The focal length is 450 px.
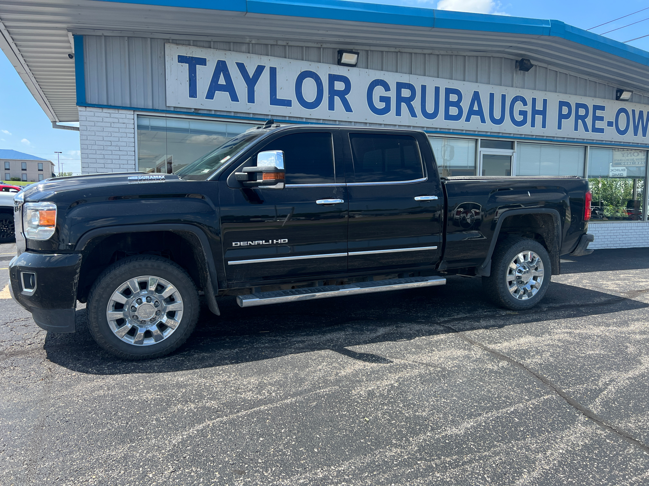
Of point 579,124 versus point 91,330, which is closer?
point 91,330

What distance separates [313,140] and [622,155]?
1203 centimetres

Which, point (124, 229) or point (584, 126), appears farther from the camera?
point (584, 126)

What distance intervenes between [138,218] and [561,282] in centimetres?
643

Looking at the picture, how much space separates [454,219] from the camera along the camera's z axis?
4.92 metres

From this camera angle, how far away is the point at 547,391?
326 cm

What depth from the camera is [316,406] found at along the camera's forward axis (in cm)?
300

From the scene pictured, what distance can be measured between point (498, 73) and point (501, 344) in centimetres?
862

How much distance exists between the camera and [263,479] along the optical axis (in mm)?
2260

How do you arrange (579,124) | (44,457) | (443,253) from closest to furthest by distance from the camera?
(44,457)
(443,253)
(579,124)

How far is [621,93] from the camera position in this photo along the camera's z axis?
40.1ft

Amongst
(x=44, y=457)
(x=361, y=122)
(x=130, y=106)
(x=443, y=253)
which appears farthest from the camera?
(x=361, y=122)

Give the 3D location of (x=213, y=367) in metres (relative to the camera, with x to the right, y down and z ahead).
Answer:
(-0.90, 1.01, 3.63)

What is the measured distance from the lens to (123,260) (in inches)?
148

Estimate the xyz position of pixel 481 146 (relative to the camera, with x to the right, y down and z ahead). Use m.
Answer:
(3.80, -2.33, 10.91)

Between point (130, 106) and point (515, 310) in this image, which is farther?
point (130, 106)

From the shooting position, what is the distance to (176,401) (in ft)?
10.0

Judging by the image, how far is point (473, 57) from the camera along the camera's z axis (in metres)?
10.5

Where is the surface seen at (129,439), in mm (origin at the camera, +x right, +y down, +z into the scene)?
(-1122, 1134, 2598)

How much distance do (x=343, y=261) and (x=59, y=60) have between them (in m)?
8.99

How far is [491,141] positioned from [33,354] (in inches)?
405

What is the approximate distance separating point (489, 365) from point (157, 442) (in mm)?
2576

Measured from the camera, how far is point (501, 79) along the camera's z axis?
1084 centimetres
